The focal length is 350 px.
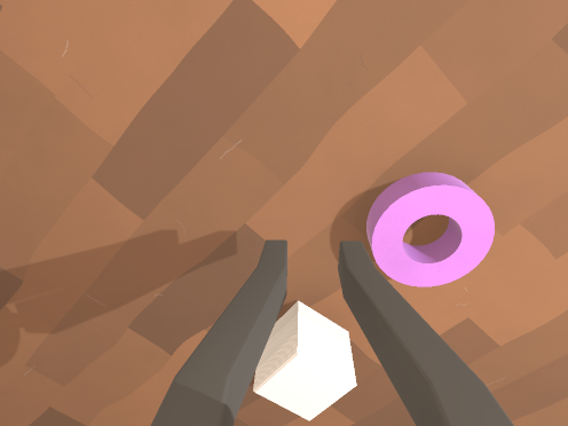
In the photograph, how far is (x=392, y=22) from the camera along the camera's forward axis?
0.165 metres

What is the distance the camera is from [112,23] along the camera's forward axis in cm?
17.1

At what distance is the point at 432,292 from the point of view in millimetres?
236

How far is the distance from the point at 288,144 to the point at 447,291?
5.73 inches

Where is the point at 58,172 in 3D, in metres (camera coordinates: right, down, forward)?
(-0.134, -0.024, 0.208)

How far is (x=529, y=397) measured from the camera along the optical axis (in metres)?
0.278

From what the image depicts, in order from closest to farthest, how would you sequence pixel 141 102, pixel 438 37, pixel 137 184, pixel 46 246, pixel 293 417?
pixel 438 37, pixel 141 102, pixel 137 184, pixel 46 246, pixel 293 417

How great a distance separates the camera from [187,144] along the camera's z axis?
19.7cm

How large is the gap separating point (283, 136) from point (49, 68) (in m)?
0.127

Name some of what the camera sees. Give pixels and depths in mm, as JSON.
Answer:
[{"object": "cube", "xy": [305, 363], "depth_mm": 207}]

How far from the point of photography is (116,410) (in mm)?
311

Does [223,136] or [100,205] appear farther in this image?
[100,205]

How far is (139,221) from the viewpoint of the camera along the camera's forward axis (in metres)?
0.221

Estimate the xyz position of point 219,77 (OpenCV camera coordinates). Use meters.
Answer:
(-0.033, -0.070, 0.180)

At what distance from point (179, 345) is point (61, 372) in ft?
0.364

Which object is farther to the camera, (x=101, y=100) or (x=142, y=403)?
(x=142, y=403)

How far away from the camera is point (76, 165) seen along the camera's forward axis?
8.10 inches

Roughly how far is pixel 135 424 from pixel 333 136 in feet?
1.022
